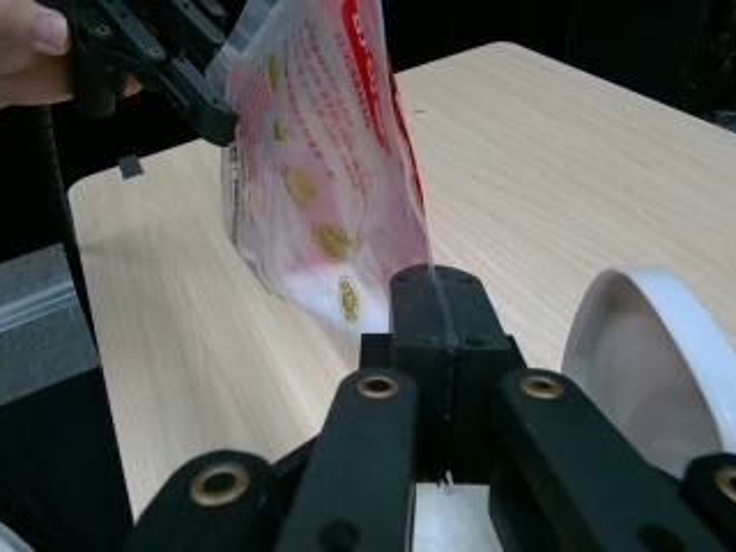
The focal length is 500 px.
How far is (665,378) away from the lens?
0.434 feet

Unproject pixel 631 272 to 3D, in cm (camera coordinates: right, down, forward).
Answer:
(6.9, -0.1, 12.8)

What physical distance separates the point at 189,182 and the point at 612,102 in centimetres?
46.6

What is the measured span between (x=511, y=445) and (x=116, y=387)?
336mm

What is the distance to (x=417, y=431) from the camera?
0.063 metres

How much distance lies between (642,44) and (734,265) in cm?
134.5

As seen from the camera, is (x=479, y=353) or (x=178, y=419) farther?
(x=178, y=419)

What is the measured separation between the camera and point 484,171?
1.556 feet

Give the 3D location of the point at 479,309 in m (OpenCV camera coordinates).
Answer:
(0.021, 0.006, 0.092)

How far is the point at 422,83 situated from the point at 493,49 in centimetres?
13.8

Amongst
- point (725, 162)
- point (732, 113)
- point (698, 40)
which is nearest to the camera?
point (725, 162)

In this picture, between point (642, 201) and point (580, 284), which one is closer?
point (580, 284)

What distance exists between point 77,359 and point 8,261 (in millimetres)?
416

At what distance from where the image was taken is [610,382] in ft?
0.521

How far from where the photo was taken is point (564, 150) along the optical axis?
48.5 cm

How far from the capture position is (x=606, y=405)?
6.38 inches

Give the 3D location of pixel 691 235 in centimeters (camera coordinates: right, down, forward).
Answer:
(25.5, -3.2, 38.2)

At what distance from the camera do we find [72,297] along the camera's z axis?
4.217 feet

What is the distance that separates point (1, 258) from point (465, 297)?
1.579m

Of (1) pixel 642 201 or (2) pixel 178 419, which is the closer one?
(2) pixel 178 419

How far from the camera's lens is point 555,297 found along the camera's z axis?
35.3 centimetres

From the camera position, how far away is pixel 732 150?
0.456 m

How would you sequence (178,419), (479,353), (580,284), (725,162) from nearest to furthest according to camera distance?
(479,353)
(178,419)
(580,284)
(725,162)
